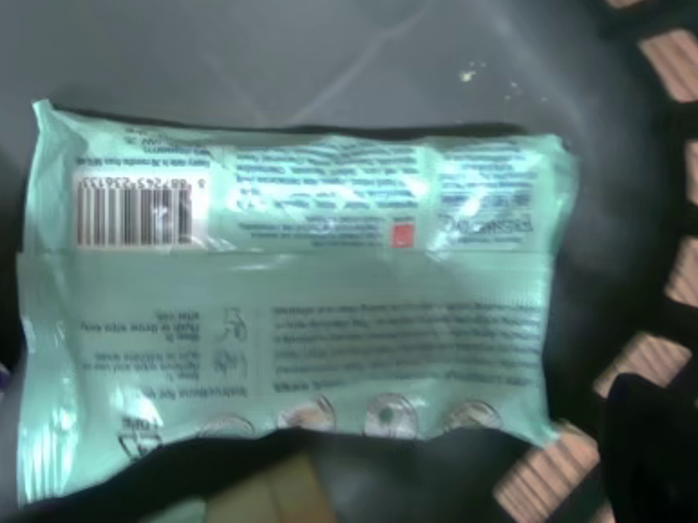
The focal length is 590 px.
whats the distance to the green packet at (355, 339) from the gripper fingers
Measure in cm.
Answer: 5.8
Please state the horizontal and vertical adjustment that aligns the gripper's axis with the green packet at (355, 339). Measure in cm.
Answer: right by 1.9, down by 2.6
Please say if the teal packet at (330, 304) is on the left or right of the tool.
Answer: right
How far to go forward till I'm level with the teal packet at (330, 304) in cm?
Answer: 5.2
